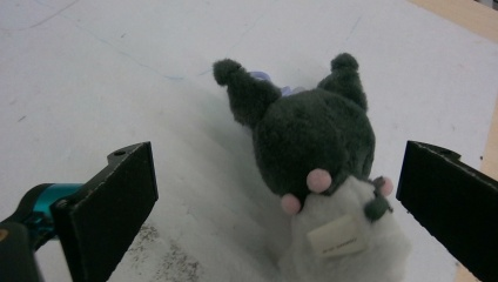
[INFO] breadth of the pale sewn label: 14 mm
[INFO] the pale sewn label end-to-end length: 21 mm
